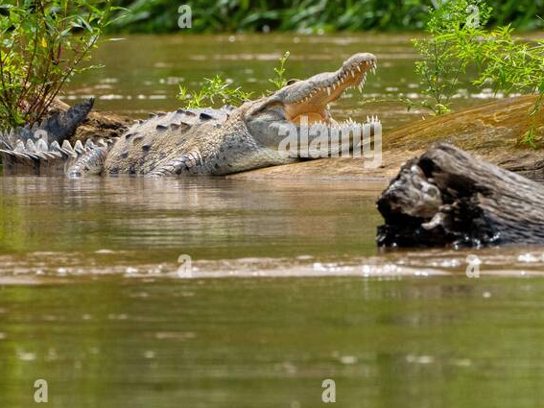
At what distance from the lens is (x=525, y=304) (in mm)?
6852

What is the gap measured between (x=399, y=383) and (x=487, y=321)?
3.16 feet

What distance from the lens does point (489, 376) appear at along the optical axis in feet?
18.7

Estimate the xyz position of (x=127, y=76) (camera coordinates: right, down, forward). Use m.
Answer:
(-1.27, -1.12, 19.78)

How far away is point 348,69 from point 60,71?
202 cm

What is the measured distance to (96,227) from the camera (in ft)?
30.8

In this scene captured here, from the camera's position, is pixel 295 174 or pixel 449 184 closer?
pixel 449 184

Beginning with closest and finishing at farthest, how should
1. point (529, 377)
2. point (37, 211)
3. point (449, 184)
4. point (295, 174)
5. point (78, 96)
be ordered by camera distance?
1. point (529, 377)
2. point (449, 184)
3. point (37, 211)
4. point (295, 174)
5. point (78, 96)

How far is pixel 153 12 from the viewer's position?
25841 millimetres

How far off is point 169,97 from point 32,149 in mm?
4424

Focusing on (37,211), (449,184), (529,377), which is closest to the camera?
(529,377)

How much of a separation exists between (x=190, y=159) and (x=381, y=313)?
5794 millimetres

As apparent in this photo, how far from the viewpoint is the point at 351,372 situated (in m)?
5.78

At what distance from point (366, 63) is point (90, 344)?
6.17 meters

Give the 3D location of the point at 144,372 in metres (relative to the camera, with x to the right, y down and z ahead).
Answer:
(-0.33, 0.43, 5.83)

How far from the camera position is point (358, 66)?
12.3 m

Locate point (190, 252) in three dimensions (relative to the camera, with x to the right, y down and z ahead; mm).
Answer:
(-300, 180, 8286)

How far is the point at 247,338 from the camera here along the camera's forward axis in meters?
6.30

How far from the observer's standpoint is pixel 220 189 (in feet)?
37.7

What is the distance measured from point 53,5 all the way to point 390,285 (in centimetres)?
610

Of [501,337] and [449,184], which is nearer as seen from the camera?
[501,337]

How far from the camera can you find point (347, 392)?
5.53 meters

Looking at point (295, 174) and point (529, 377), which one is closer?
point (529, 377)
